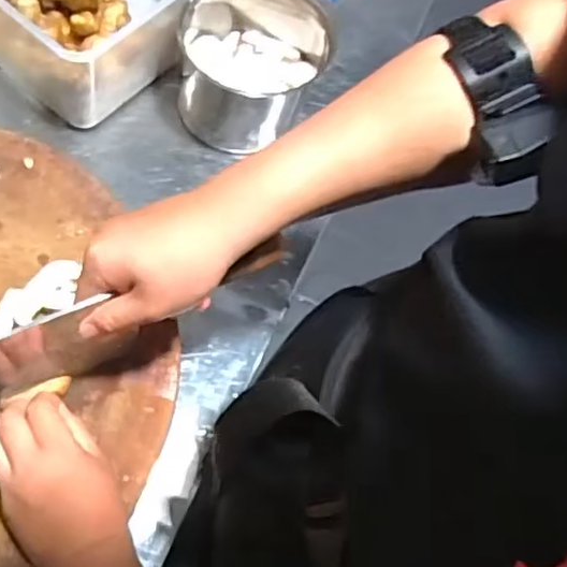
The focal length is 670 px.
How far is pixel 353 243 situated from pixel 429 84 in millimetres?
261

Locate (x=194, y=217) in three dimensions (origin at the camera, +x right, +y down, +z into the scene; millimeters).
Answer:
(-56, -40, 403)

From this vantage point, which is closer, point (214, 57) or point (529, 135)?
point (529, 135)

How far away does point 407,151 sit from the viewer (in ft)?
1.345

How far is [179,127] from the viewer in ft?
2.359

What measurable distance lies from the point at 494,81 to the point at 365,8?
526 millimetres

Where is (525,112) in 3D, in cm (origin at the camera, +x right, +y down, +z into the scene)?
(12.3, -9.1, 39.3)

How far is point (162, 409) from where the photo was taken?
525 millimetres

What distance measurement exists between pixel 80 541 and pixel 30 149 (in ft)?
1.148

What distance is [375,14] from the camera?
87.5cm

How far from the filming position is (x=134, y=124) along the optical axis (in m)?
0.707

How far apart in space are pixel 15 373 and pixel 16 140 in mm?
235

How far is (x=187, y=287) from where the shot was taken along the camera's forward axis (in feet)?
1.345

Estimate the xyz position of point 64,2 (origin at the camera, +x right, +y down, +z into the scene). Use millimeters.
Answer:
(-239, -306, 701)

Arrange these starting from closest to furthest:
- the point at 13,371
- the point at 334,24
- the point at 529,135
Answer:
the point at 529,135, the point at 13,371, the point at 334,24

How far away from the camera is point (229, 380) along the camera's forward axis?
63.0 cm

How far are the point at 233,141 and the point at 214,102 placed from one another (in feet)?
0.151

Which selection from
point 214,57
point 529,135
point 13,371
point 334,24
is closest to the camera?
point 529,135

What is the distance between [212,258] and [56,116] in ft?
1.275

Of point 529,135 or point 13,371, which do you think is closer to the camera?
point 529,135

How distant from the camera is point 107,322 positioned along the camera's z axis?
42.3 centimetres

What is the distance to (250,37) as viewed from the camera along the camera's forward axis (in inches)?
28.93
